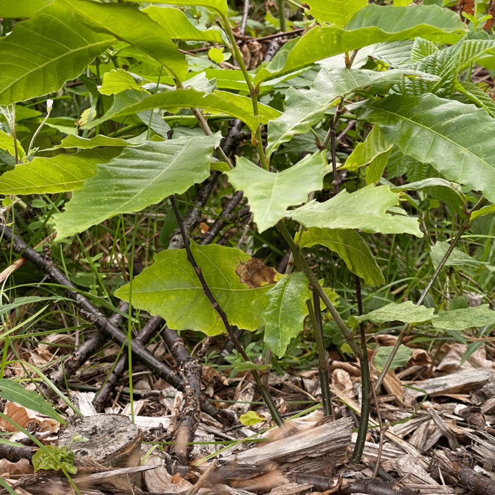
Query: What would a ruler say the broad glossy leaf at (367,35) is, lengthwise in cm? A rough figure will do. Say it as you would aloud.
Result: Seventeen centimetres.
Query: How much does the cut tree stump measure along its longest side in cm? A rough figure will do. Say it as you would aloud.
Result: Eight centimetres.
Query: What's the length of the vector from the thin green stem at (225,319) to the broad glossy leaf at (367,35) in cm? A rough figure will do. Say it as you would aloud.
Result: Twenty-nine centimetres.
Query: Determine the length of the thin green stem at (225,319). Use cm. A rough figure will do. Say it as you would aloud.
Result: Twenty-five centimetres.
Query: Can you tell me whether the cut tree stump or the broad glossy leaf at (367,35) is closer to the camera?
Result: The broad glossy leaf.
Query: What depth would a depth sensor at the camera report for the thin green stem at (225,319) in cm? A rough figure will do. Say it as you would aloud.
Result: Seventy centimetres.
